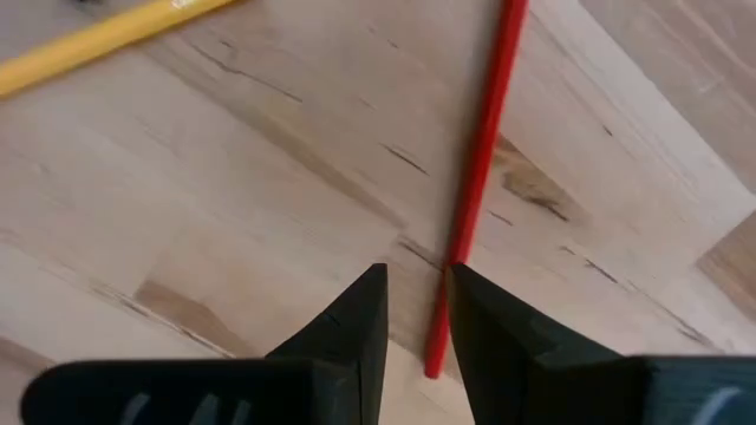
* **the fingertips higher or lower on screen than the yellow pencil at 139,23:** lower
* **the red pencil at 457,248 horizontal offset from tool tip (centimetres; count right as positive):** +1.6
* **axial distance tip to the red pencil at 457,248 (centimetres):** 3.3
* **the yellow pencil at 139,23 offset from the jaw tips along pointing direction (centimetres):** 2.6
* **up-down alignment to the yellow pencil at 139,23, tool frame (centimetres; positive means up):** +6.9
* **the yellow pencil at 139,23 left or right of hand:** left
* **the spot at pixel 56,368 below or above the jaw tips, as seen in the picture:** below
